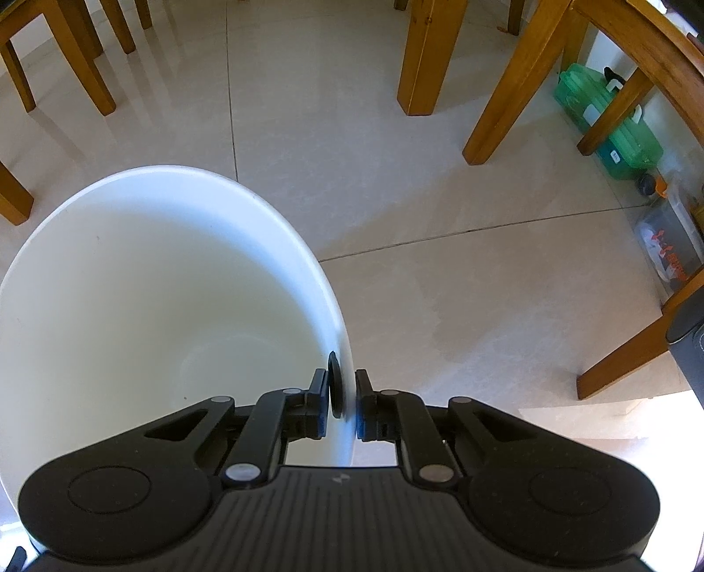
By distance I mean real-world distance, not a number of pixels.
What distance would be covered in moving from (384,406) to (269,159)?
371 millimetres

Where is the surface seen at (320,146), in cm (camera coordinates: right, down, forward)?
(-4.0, -20.9, 38.6)

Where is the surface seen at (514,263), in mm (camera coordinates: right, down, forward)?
(197, -55, 361)

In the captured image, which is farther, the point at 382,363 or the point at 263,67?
the point at 263,67

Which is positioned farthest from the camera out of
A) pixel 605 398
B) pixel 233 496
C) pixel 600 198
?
pixel 600 198

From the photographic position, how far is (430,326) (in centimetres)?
33.3

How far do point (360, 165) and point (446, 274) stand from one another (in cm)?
17.1

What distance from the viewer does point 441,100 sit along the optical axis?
0.433m

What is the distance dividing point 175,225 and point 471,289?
30.0 cm

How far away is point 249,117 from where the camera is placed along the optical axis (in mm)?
397

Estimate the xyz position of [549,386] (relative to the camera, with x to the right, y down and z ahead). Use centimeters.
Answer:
(22.5, 8.9, 31.7)

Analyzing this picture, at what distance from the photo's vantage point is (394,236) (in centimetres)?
35.6

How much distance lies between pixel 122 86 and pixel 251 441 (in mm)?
746

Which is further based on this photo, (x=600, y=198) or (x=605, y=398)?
(x=600, y=198)

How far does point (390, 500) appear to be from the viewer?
0.051m

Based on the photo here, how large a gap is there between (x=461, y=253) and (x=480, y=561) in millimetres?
356

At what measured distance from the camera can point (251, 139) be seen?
15.12 inches

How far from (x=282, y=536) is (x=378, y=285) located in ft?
1.011

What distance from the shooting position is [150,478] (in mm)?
49

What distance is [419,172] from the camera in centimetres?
38.4

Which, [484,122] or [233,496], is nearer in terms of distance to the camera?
[233,496]

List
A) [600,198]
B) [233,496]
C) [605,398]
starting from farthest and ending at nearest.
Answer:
[600,198]
[605,398]
[233,496]

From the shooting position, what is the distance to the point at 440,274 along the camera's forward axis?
13.79 inches
